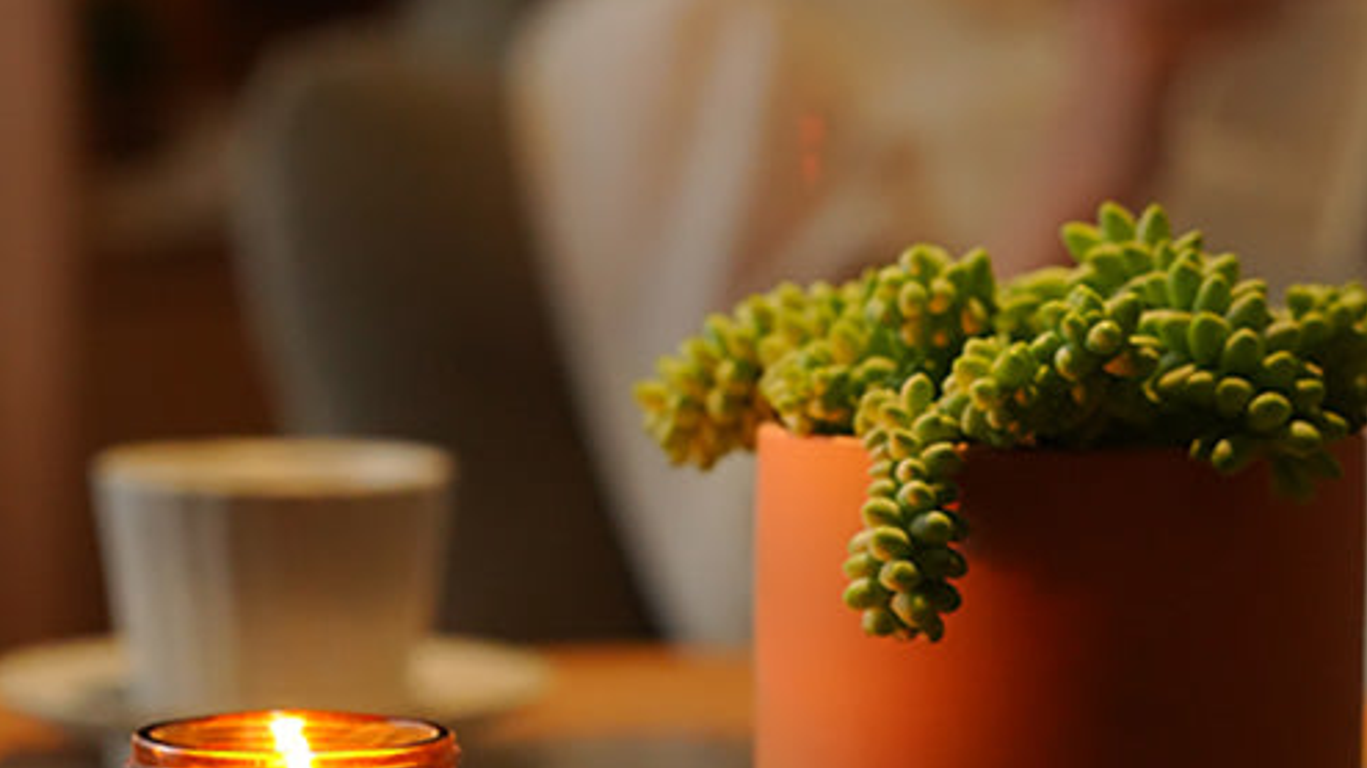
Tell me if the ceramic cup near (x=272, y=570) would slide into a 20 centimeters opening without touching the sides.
Yes.

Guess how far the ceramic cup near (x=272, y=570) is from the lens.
104.8 centimeters.

